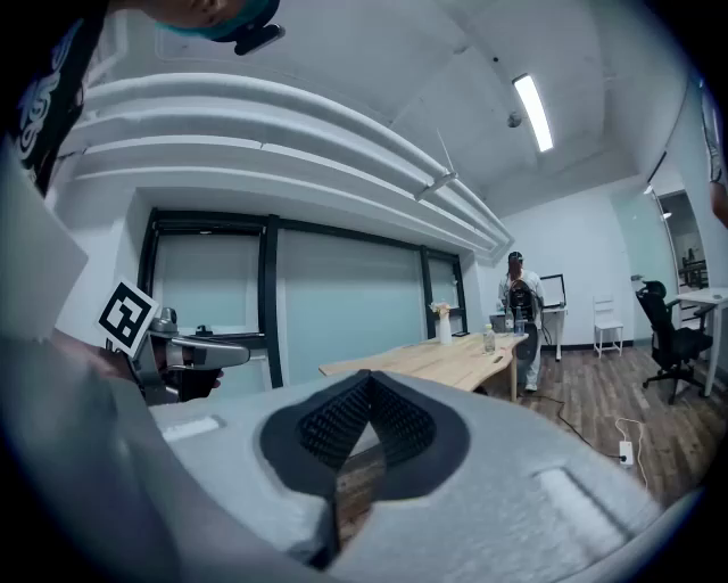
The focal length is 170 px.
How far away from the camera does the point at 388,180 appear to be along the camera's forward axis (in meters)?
1.184

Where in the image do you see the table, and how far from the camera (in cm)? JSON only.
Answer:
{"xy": [444, 360], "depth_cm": 87.9}

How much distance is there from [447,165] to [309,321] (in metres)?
3.114

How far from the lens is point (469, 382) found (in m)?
0.575

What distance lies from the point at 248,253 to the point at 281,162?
67.4 centimetres

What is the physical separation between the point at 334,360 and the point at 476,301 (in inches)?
86.55

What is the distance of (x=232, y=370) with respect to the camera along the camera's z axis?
923 millimetres

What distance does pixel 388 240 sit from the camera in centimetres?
182.3

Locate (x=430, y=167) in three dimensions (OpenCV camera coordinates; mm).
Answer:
(456, -856, 1063)

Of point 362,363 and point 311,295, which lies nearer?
point 362,363

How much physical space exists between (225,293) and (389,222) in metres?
1.406

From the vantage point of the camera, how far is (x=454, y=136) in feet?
6.291

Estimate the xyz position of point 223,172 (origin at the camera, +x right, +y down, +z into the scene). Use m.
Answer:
(-0.884, -0.697, 0.754)

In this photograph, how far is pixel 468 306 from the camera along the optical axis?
8.070 ft

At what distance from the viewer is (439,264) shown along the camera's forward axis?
7.911ft

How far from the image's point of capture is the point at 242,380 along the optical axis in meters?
0.947

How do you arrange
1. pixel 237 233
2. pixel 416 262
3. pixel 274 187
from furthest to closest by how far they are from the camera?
pixel 416 262
pixel 237 233
pixel 274 187

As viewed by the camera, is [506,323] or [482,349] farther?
[506,323]
